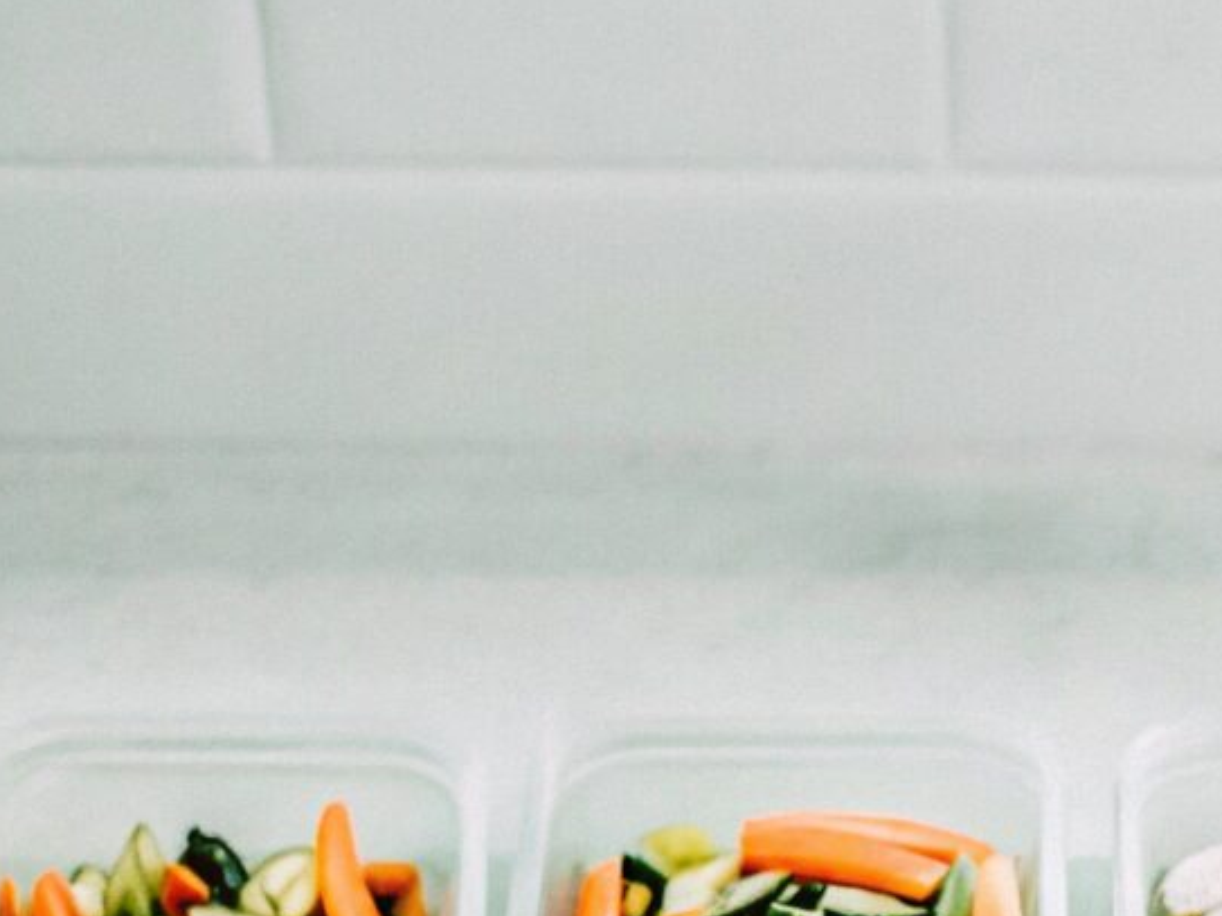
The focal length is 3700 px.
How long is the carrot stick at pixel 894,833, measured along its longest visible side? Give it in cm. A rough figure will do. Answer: approx. 6 cm
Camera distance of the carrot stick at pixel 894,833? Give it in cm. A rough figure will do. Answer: approx. 101 cm
